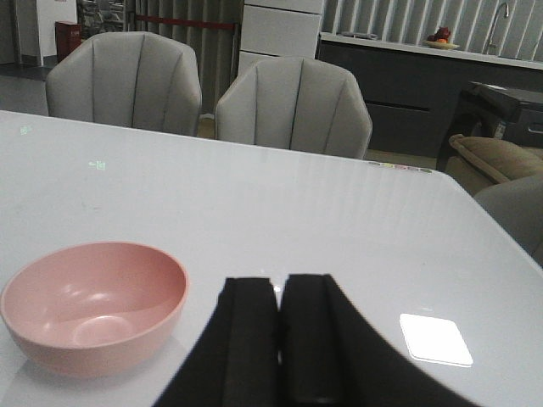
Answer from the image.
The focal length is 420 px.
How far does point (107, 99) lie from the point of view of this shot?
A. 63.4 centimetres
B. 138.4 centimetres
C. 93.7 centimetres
B
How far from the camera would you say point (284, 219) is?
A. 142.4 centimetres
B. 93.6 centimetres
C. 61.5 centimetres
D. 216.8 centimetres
C
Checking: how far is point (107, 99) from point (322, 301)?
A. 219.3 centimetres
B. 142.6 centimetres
B
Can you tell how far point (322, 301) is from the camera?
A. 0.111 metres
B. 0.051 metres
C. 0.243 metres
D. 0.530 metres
A
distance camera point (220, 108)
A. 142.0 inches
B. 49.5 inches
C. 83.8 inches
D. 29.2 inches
B
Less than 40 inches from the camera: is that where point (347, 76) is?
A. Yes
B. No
B
